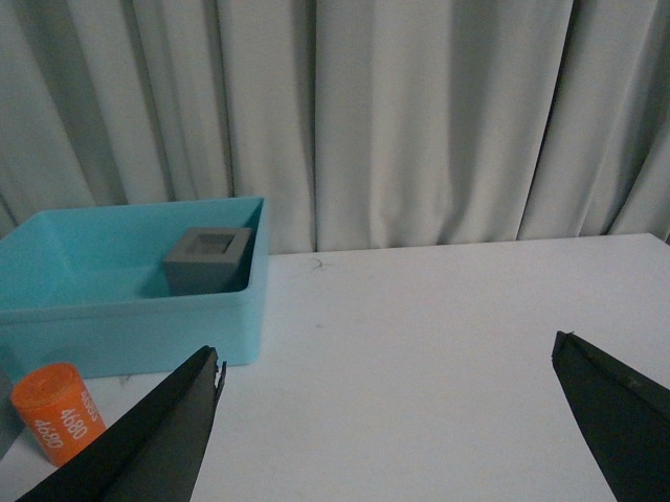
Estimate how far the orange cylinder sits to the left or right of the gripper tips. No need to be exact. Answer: Left by 23 cm
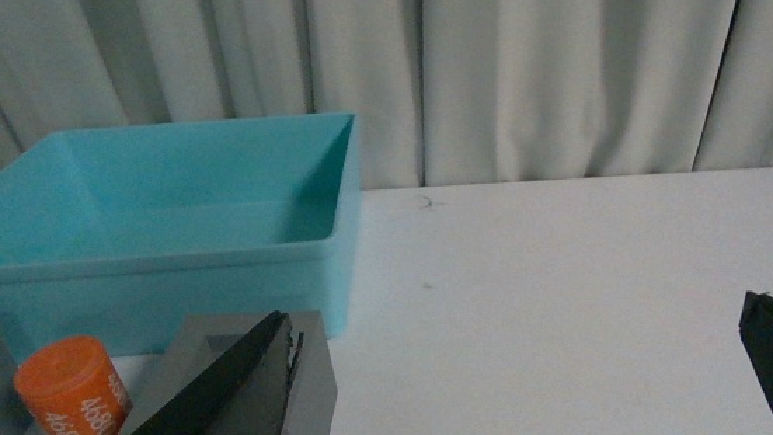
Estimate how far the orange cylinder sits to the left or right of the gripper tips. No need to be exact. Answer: Left by 23 cm
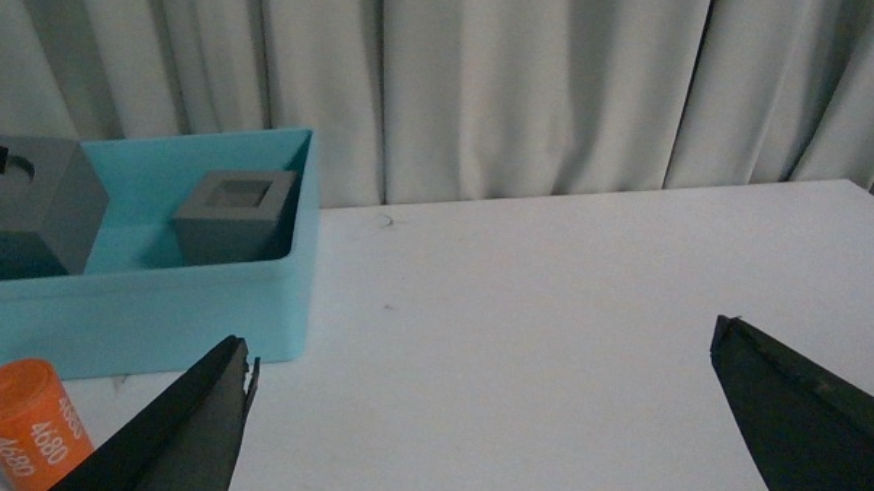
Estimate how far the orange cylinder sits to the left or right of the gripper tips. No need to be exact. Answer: Left by 23 cm
